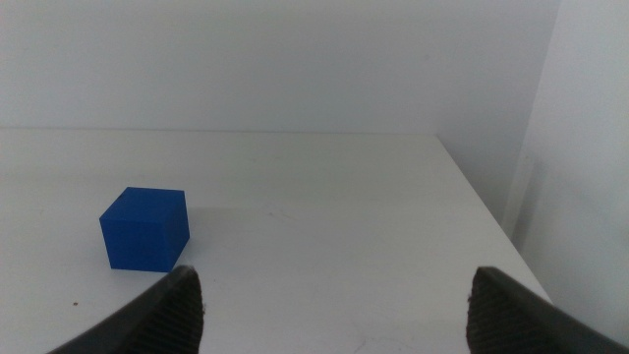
How far in front of the tool tip does the blue cube sit along the tool axis, ignoring sideways offset? (in cm) -> About 21.3 centimetres
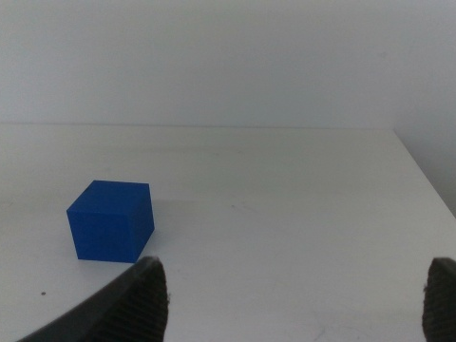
How far in front of the tool tip does the blue cube sit along the tool axis, ignoring sideways offset? (in cm) -> About 21.4 centimetres
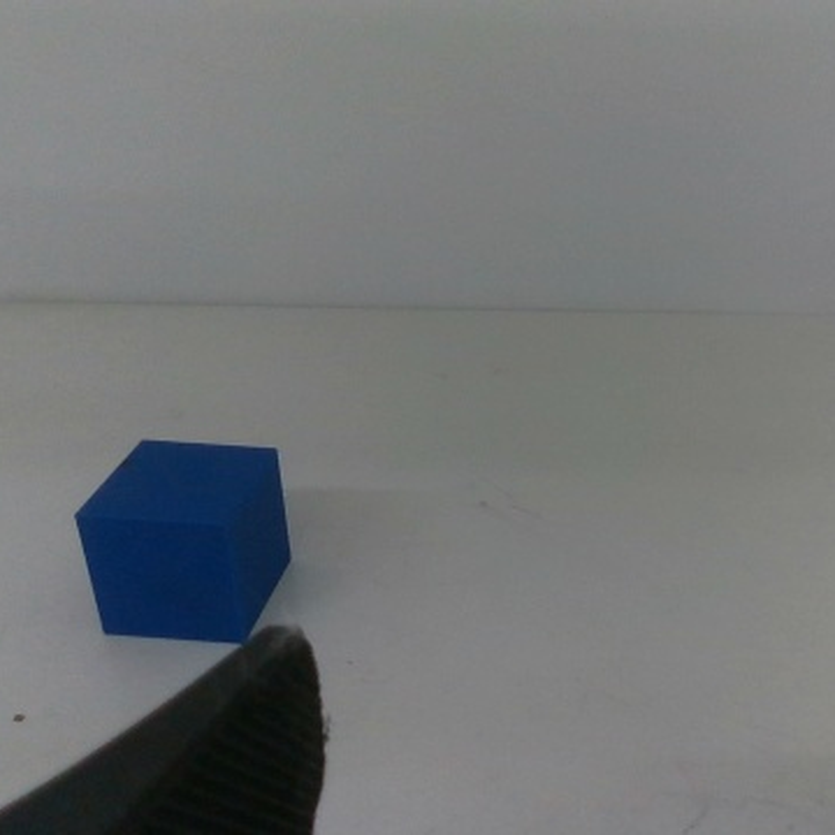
How far in front of the tool tip does the blue cube sit along the tool axis, ignoring sideways offset? (in cm) -> About 21.3 centimetres
